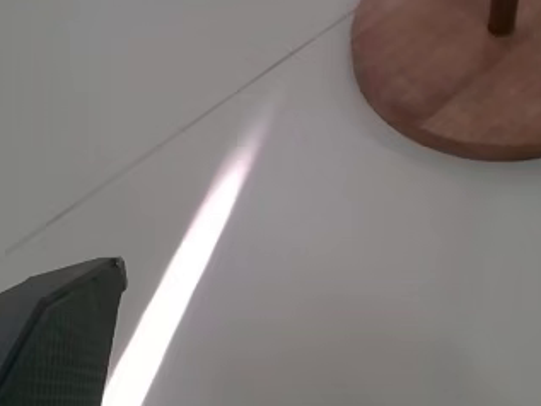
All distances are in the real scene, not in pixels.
(1) Between pixel (347, 33) and pixel (19, 389), what's the distance? No need to be exact.
Solution: 30 centimetres
(2) How far into the scene is pixel (355, 55), counting from the camera? No need to be exact.
Solution: 32 centimetres
(3) Please tell me the depth of pixel (536, 65) as seen from the camera. No need to be exact.
Solution: 29 centimetres
(4) distance camera pixel (335, 103)
No need to be exact.
Solution: 32 centimetres
(5) Give the 3D distance separating pixel (41, 237) and pixel (355, 55). No need to be exact.
Solution: 17 centimetres
(6) Please tell me the depth of pixel (347, 33) as seen from the camera. No need to be exact.
Solution: 34 centimetres
